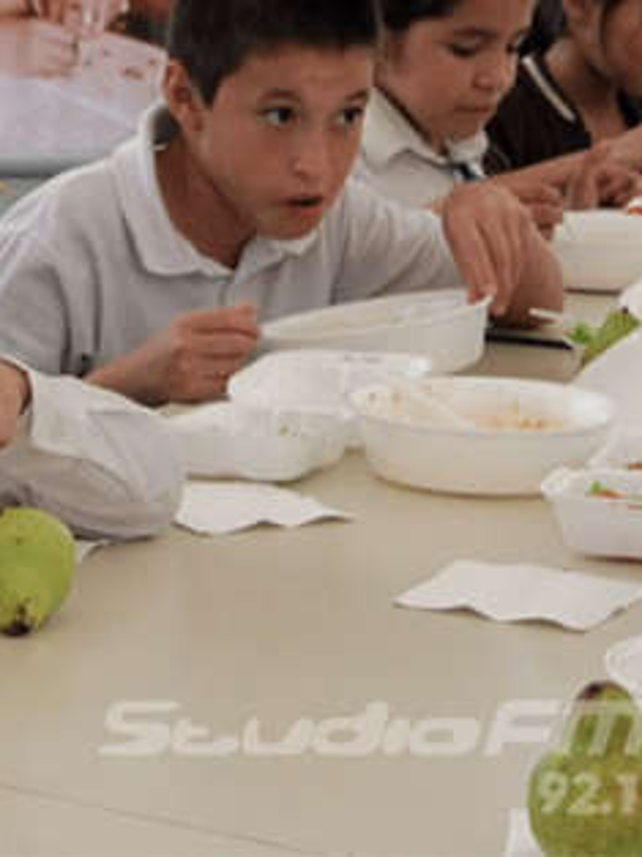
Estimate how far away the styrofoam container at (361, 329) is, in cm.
213.6
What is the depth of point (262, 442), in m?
1.886
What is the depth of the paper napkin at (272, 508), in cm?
179.6
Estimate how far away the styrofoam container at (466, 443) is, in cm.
184.1
